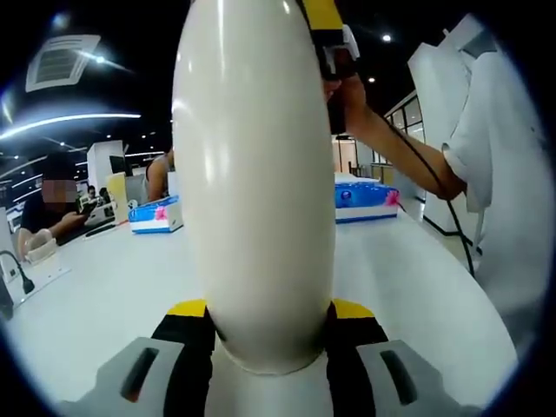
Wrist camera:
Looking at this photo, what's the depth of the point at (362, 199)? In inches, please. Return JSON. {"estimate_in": 11.8}
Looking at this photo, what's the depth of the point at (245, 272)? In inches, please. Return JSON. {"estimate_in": 2.4}
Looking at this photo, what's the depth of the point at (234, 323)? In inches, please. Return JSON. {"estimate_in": 2.7}
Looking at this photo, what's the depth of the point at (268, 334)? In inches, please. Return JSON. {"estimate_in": 2.6}
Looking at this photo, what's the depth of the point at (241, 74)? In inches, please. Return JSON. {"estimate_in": 1.8}
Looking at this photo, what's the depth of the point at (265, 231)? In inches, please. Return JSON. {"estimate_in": 2.3}
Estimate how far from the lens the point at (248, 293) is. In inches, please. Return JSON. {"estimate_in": 2.4}
